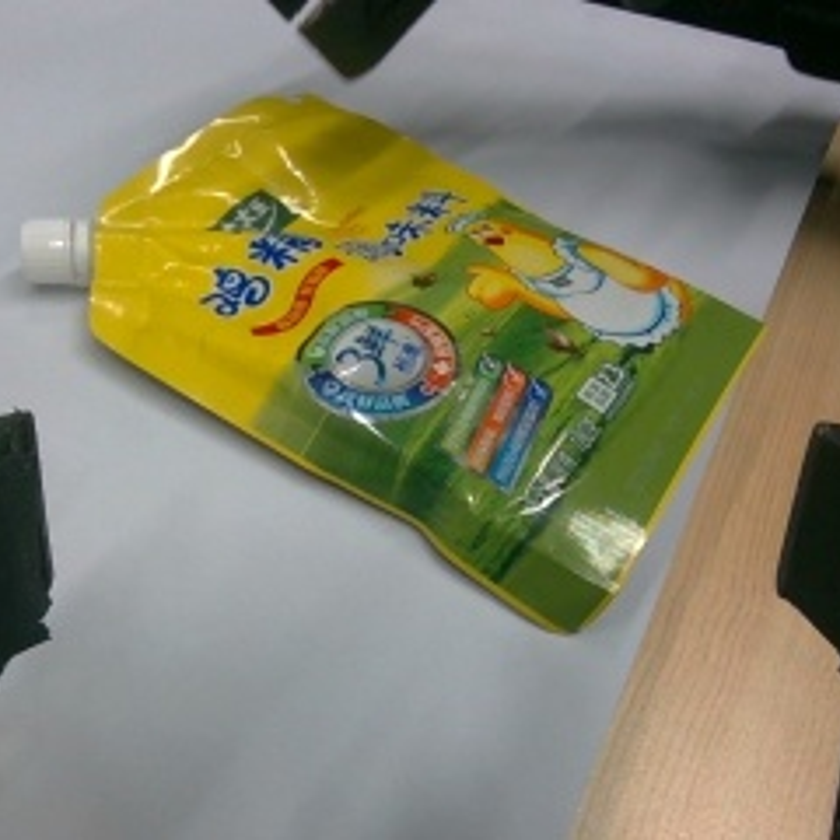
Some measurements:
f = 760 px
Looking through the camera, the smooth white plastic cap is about 23cm away.
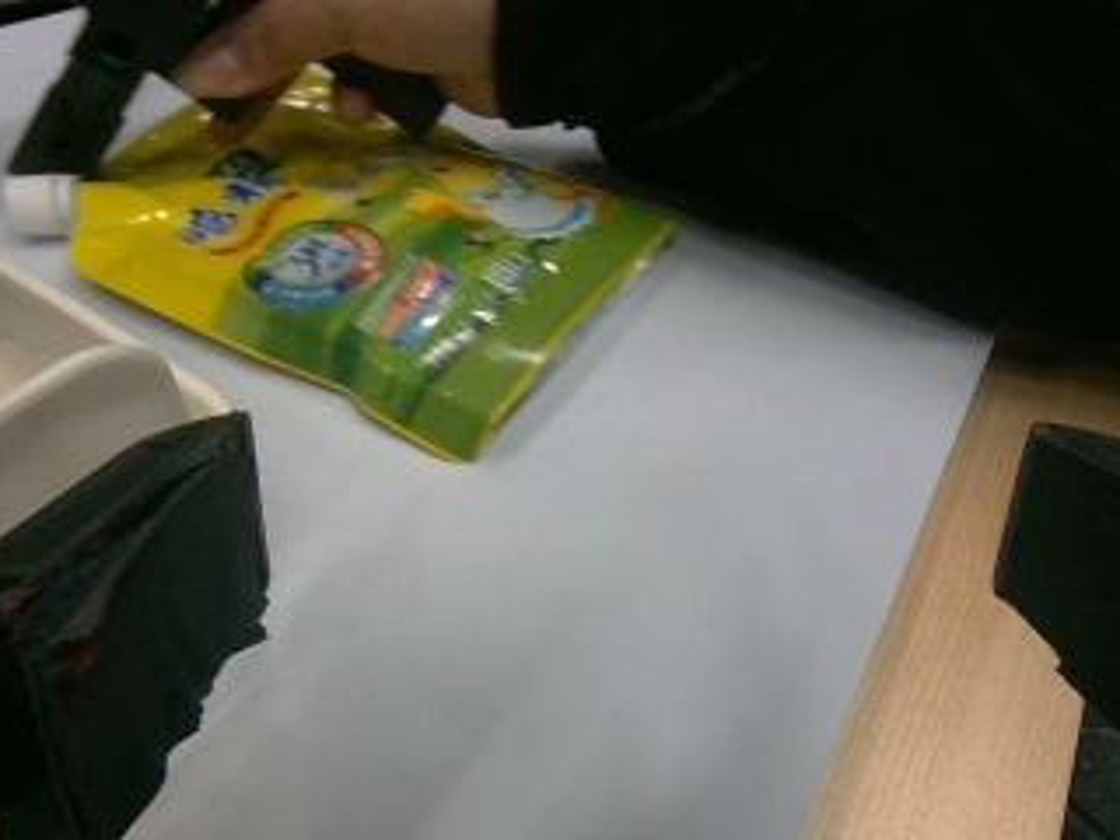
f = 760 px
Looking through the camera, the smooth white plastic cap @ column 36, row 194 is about 26cm away.
